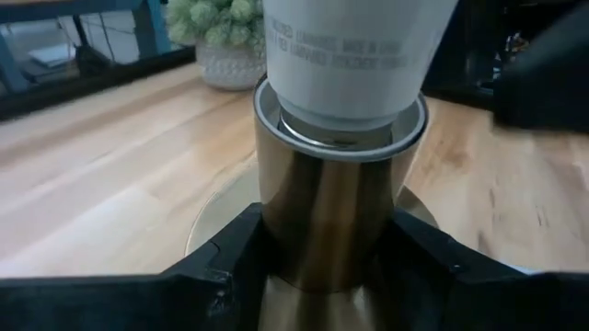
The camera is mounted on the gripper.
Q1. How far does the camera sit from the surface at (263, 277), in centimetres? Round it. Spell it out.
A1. nine centimetres

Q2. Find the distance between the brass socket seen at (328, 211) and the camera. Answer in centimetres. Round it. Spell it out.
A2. seven centimetres

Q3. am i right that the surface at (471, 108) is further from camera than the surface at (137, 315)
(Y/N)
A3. Y

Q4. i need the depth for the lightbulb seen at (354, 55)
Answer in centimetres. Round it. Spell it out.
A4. five centimetres

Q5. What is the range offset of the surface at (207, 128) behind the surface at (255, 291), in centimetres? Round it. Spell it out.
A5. twenty-two centimetres

